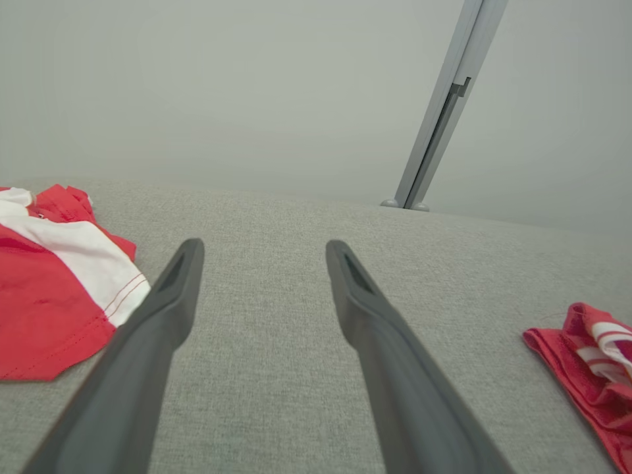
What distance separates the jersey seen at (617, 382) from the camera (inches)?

8.0 in

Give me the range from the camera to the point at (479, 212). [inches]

30.3 in

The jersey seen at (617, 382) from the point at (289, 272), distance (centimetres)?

21.6 cm

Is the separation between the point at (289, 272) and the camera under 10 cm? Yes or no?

no

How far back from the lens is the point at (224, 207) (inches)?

13.7 in

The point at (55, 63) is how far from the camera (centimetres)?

51.6 cm

